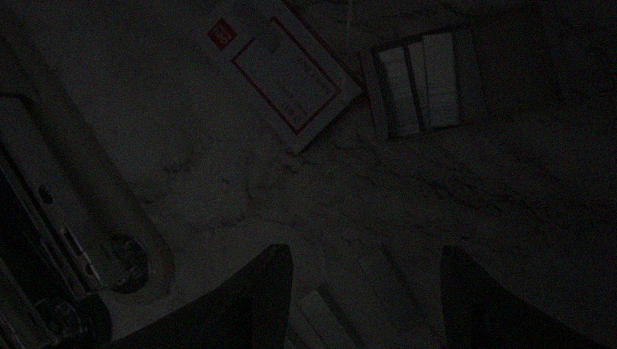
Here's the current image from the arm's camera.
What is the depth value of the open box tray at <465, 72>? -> ~207 mm.
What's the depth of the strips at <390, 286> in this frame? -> ~226 mm.
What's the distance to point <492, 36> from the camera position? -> ~206 mm.
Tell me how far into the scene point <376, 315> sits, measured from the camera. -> ~233 mm.
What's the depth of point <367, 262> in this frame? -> ~229 mm.
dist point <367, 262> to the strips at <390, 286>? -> ~14 mm.
